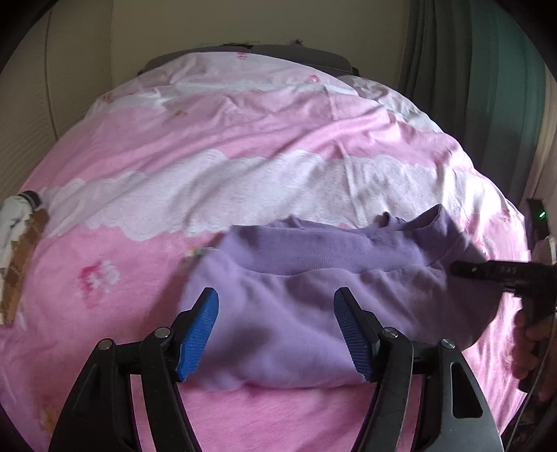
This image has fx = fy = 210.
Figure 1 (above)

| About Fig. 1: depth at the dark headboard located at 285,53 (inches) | 49.8 |
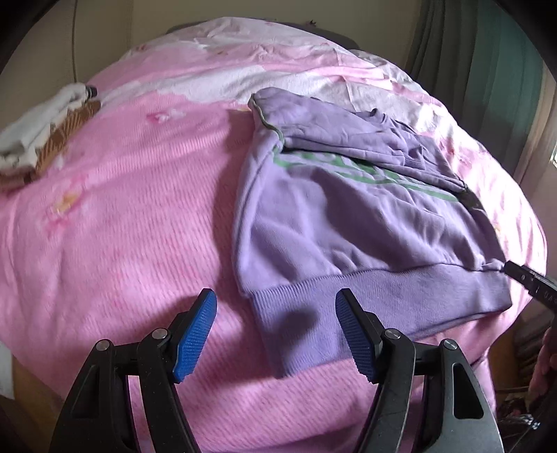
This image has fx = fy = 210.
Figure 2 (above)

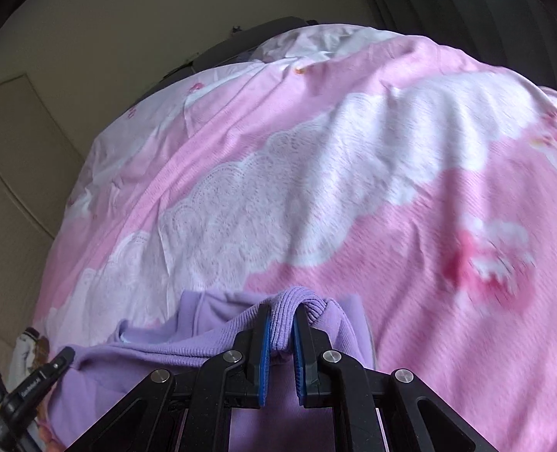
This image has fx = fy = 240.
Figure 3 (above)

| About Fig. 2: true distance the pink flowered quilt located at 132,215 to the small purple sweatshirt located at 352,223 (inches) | 6.9 |
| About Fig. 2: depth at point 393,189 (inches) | 8.2 |
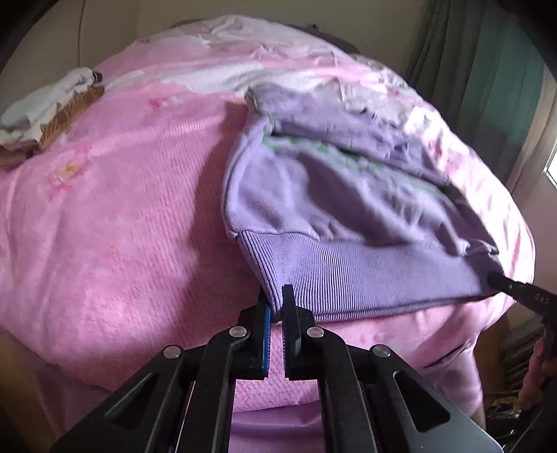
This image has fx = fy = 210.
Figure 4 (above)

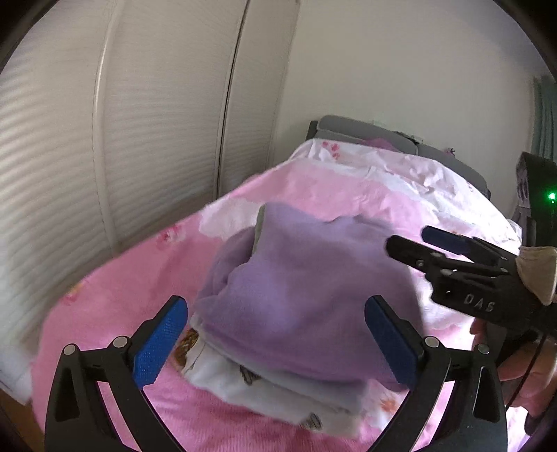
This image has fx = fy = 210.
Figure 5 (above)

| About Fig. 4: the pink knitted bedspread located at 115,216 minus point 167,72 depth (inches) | -8.5 |
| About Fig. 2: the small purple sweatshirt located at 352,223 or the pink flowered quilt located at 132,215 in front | pink flowered quilt |
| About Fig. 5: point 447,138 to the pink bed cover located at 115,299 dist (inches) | 95.5 |
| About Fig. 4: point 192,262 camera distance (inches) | 5.0 |
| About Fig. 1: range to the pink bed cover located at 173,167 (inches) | 10.7 |
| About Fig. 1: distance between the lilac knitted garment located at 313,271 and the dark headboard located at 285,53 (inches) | 73.1 |
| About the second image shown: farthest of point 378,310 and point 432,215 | point 432,215 |
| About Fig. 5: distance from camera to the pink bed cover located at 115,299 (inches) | 9.4 |
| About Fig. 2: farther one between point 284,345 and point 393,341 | point 284,345 |
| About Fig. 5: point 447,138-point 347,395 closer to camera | point 347,395 |
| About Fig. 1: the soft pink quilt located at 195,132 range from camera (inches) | 14.6 |
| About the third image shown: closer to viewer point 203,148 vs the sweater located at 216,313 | sweater located at 216,313 |
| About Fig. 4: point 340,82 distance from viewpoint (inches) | 15.6 |
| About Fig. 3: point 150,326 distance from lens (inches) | 8.5 |
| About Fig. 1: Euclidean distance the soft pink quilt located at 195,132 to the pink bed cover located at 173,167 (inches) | 5.9 |
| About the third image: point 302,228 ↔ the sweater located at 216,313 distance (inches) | 3.6 |
